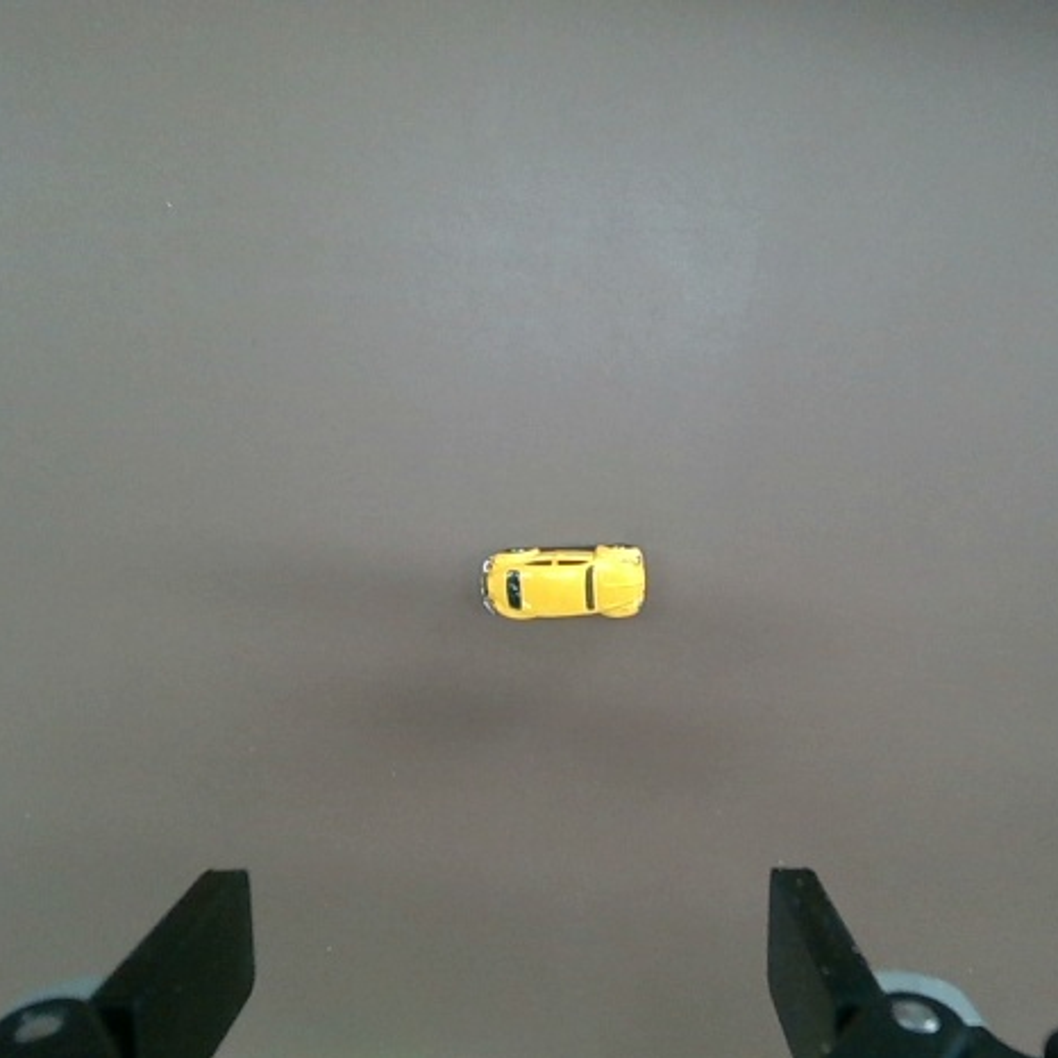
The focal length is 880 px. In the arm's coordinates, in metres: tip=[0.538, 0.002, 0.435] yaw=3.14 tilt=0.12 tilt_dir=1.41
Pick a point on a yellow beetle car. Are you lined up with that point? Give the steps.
Yellow beetle car: at (564, 580)
Going straight down, the gripper lands at: (564, 512)
Offset right in the image ≈ 0.000 m
Offset up in the image ≈ -0.039 m
Image right, in the arm's axes = (cos(yaw), sin(yaw)) = (cos(3.14), sin(3.14)) = (-1.000, 0.002)
Image up, in the arm's axes = (-sin(yaw), cos(yaw)) = (-0.002, -1.000)
Move = offset right * image right + offset up * image up = 0.000 * (-1.000, 0.002) + (-0.039) * (-0.002, -1.000) = (0.000, 0.039) m
Goal = tip + move = (0.538, 0.002) + (0.000, 0.039) = (0.538, 0.041) m
Length of the move = sqrt(0.000^2 + 0.039^2) = 0.039 m
Lined up (within 0.02 m)? 0.039 >= 0.02, so no
